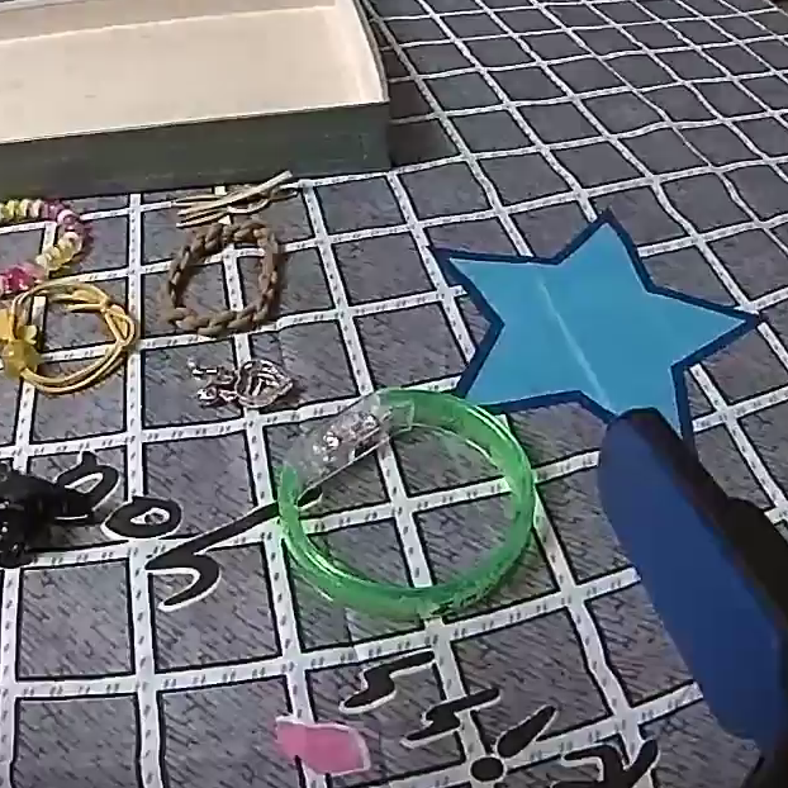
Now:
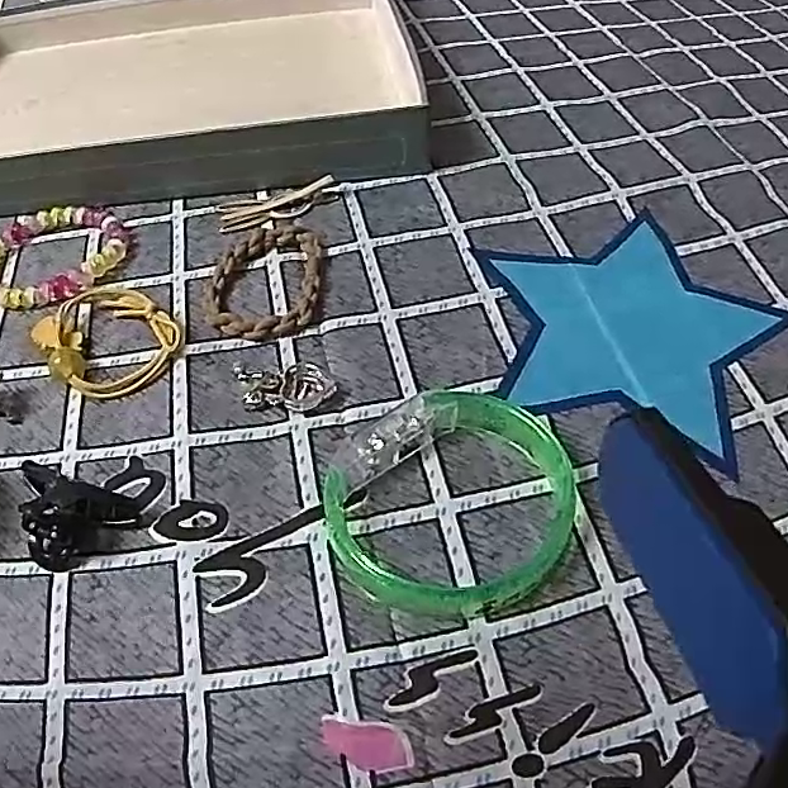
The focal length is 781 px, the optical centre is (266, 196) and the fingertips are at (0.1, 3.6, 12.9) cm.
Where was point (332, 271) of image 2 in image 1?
[289, 267]
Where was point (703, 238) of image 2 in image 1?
[665, 240]
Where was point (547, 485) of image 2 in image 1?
[506, 485]
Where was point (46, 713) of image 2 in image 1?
out of view
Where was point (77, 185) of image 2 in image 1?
[35, 177]
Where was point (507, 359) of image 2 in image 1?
[465, 357]
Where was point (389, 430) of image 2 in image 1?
[345, 427]
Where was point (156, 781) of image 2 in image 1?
[108, 781]
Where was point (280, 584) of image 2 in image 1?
[234, 583]
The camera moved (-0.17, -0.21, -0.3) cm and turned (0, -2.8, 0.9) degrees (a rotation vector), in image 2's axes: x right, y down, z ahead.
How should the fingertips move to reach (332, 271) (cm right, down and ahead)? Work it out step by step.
Match in image 1: (289, 267)
Lens distortion: small
Corrected for the turn = (289, 267) rotated by (0, 2.8, -0.9) degrees = (328, 267)
Disparity in x = 328 − 332 = -4 px, too small to triangulate
Depth ≈ 31.0 cm
Right of the camera = (x − centre x) × depth / focal length = (332 − 266) × 31.0 / 781 = 2.6 cm
Down from the camera = (y − centre y) × depth / focal length = (271 − 196) × 31.0 / 781 = 3.0 cm
From the fingertips = (right, down, depth) − fingertips = (2.6, 3.0, 31.0) − (0.1, 3.6, 12.9) = (2.5, -0.6, 18.1) cm
Between the fingers? no
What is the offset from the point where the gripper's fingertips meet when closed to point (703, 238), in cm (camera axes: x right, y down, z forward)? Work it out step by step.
Match in image 1: (665, 240)
Lens distortion: too large to triangulate
Depth ≈ 29.3 cm
Right of the camera ≈ 18.5 cm
Down from the camera ≈ 1.8 cm
From the fingertips = (right, down, depth) − fingertips = (18.5, 1.8, 29.3) − (0.1, 3.6, 12.9) = (18.4, -1.8, 16.4) cm
Between the fingers? no
